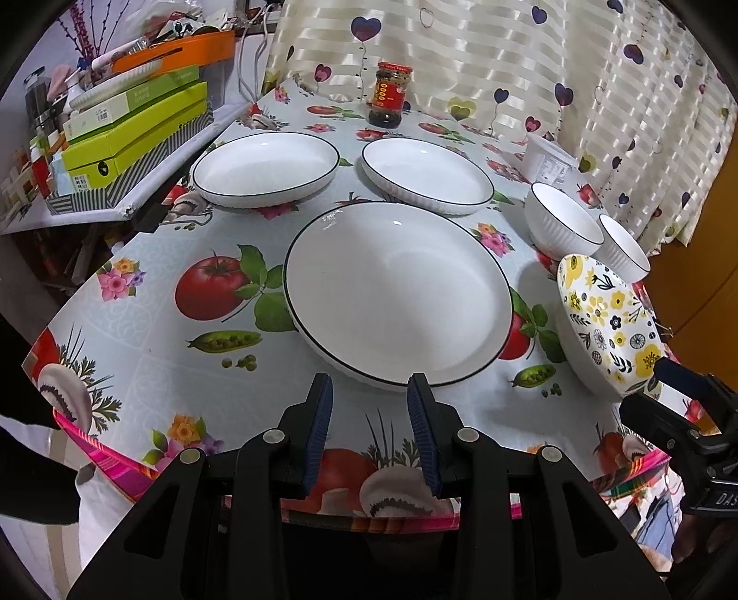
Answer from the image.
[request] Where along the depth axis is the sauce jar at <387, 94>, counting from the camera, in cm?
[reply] The sauce jar at <387, 94> sits 41.0 cm from the camera.
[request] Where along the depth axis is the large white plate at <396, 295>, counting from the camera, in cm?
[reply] The large white plate at <396, 295> sits 22.1 cm from the camera.
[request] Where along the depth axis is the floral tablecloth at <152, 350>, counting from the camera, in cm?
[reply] The floral tablecloth at <152, 350> sits 16.7 cm from the camera.
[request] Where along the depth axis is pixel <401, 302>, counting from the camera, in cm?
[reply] Pixel <401, 302> sits 21.7 cm from the camera.
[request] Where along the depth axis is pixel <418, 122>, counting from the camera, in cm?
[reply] Pixel <418, 122> sits 53.2 cm from the camera.
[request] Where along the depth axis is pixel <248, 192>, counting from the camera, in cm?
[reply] Pixel <248, 192> sits 28.3 cm from the camera.
